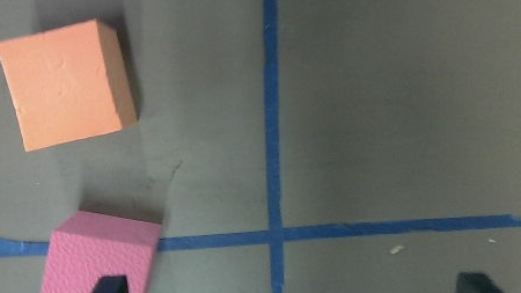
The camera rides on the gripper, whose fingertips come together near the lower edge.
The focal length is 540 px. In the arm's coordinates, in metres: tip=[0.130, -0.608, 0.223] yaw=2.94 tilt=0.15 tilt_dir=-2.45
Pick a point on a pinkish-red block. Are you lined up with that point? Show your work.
Pinkish-red block: at (93, 246)
Where the gripper would land: (247, 176)
Error right in the image ≈ -0.095 m
Error up in the image ≈ -0.031 m
Image right, in the arm's axes = (cos(yaw), sin(yaw)) = (cos(2.94), sin(2.94)) = (-0.980, 0.200)
Image up, in the arm's axes = (-sin(yaw), cos(yaw)) = (-0.200, -0.980)
Move = error right · image right + error up · image up = -0.095 · (-0.980, 0.200) + (-0.031) · (-0.200, -0.980) = (0.099, 0.011) m
Target = tip + move = (0.130, -0.608) + (0.099, 0.011) = (0.229, -0.597) m
Distance to move = √(0.099² + 0.011²) = 0.100 m
Lined up (within 0.02 m)? 0.100 ≥ 0.02, so no
